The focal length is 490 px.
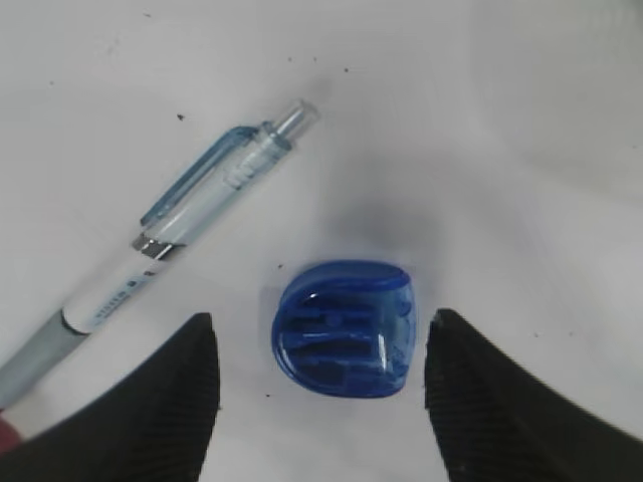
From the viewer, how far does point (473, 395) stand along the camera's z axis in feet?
0.291

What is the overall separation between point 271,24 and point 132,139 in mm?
52

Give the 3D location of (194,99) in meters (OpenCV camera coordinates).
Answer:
(-0.037, -0.035, 0.142)

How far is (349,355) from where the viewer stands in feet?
0.458

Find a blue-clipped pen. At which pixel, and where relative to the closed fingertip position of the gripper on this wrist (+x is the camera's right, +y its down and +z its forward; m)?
(172, 231), offset (-0.042, -0.023, 0.021)

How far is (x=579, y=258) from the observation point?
147 millimetres

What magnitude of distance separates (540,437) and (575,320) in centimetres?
9.5

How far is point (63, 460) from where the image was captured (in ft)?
0.211

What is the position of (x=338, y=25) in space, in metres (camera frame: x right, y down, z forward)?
(0.004, -0.054, 0.136)

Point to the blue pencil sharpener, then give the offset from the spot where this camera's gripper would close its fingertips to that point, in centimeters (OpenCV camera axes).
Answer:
[344, 329], offset (0.7, 0.5, 1.7)

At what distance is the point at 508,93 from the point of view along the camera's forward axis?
5.41 inches

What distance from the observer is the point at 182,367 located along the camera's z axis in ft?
0.302

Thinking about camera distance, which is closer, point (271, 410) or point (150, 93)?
point (150, 93)

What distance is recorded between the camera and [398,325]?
138 millimetres

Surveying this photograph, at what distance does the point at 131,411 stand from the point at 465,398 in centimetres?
5.9

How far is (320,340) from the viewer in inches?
5.44

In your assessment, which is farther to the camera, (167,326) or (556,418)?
(167,326)

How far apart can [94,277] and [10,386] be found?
0.149ft

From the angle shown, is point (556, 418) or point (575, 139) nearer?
point (556, 418)
